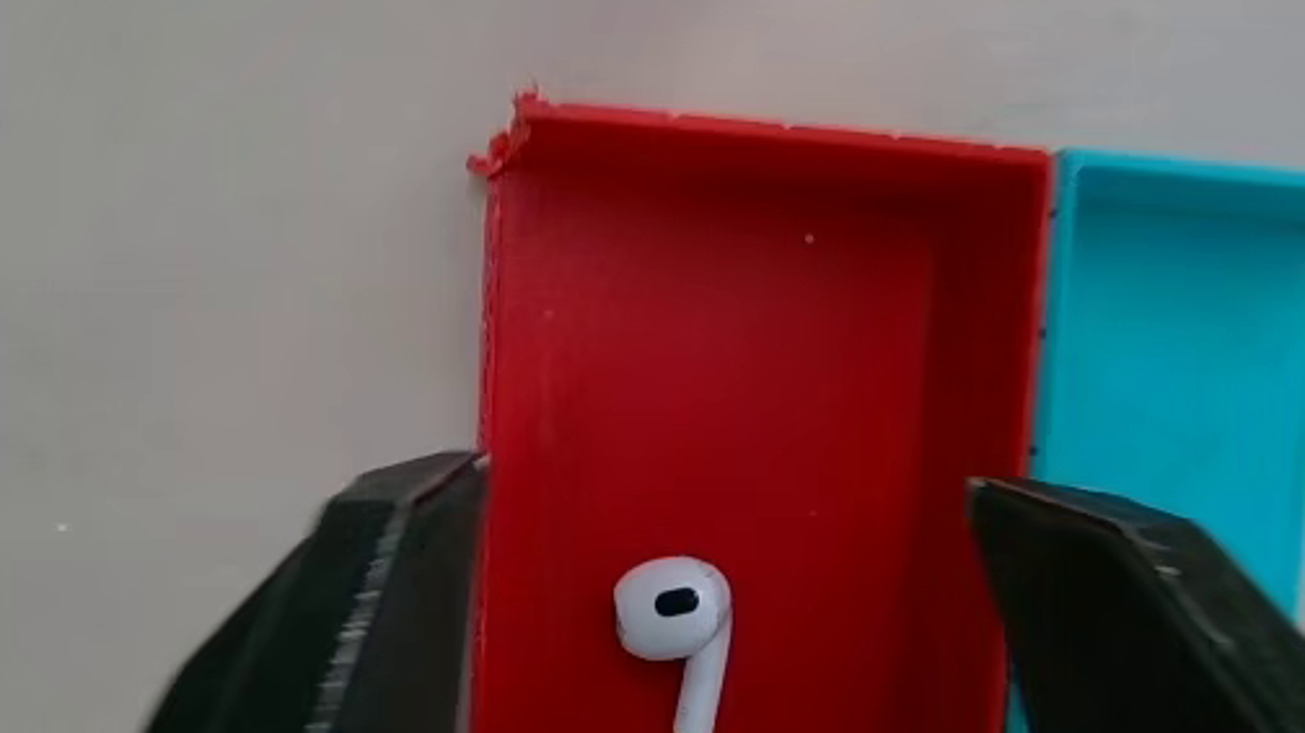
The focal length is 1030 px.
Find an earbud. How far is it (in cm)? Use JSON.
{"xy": [677, 597], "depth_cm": 15.3}
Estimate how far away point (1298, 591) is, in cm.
17.9
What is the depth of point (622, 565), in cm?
16.0
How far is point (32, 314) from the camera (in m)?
0.141
